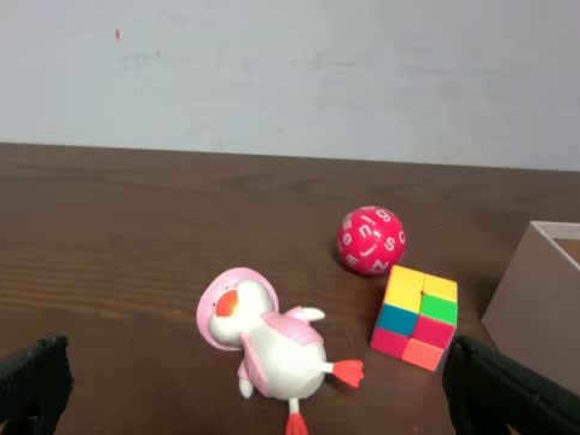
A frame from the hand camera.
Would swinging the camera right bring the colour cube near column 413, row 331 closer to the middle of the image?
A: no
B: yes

B: yes

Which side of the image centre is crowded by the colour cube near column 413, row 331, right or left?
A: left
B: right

B: right

